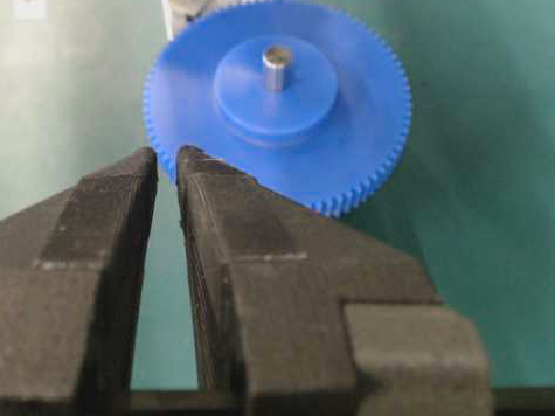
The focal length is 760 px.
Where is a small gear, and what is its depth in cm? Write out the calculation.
Pixel: (319, 136)
Endpoints: (151, 71), (408, 129)
Size in the image = √((408 - 151)² + (129 - 71)²) = 263 px
True size ≈ 11.9 cm
Distance = focal length × true size / size in the image = 760 × 11.9 / 263 = 34.4 cm
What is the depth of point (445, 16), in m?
0.43
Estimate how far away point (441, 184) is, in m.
0.37
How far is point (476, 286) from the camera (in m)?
0.34
